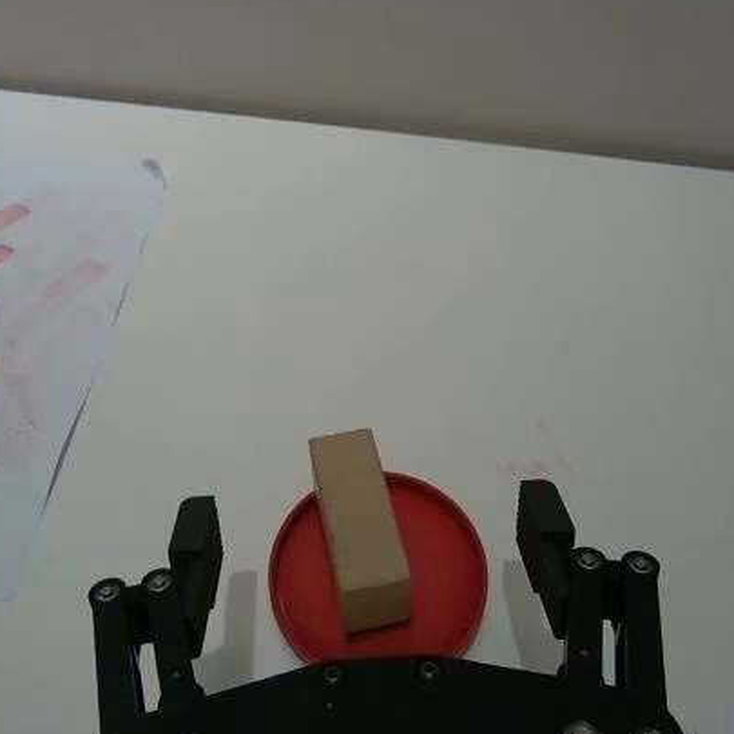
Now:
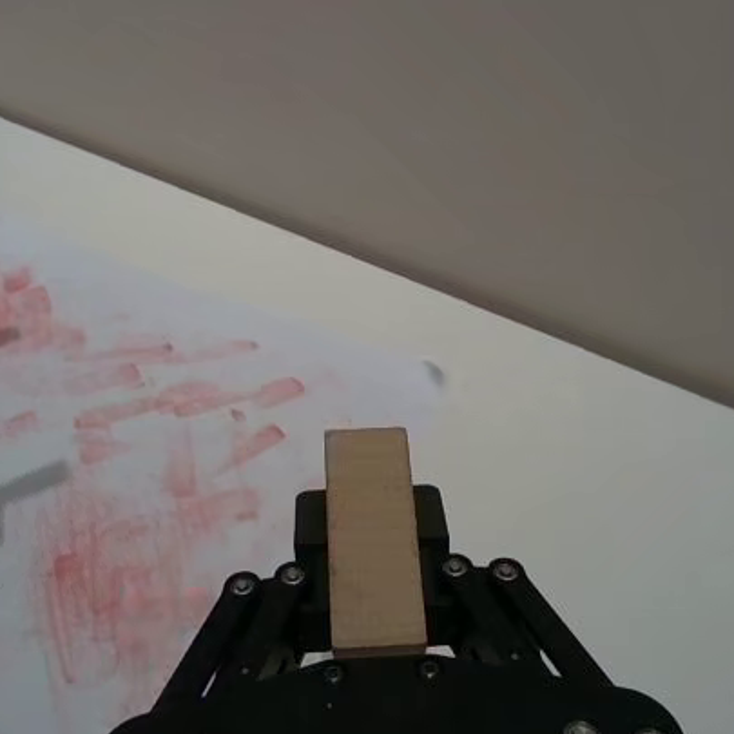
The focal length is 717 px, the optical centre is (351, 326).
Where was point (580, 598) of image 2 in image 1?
[299, 300]
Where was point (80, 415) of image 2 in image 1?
out of view
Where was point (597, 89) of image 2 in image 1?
out of view
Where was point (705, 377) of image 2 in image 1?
[386, 125]
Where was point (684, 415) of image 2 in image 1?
[368, 153]
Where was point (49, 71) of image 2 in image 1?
out of view
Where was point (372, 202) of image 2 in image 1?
[60, 43]
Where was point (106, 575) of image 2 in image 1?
out of view
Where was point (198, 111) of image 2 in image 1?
out of view
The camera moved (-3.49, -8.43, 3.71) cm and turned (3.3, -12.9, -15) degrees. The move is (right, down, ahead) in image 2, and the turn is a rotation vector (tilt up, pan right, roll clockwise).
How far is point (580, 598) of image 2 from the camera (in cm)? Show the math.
Match in image 1: (299, 300)
Lens distortion: small
Without the rotation = (299, 300) rotated by (-3.3, 12.9, 15) degrees = (463, 350)
Shift in y = 350 - 598 = -248 px
Pixels from centre = 350 - 326 = 24 px
Depth = (focal length * move down - pixels from centre * move ahead) / shift = (717 * (-8.43) - 24 * 3.71) / (-248) = (-6044.31 - 89.04) / (-248) = -6133.35 / (-248) = 24.7 cm
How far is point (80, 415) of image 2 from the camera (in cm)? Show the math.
Match in image 1: out of view, so can't triangulate
Estimated depth: about 29.2 cm
